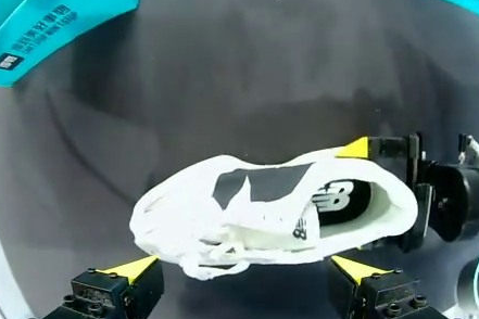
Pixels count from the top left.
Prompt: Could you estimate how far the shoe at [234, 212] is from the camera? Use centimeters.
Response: 18.8

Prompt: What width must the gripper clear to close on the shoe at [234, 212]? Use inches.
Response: 3.5

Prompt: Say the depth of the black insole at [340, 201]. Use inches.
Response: 8.8

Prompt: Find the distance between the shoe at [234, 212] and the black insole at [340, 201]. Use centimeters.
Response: 11.3

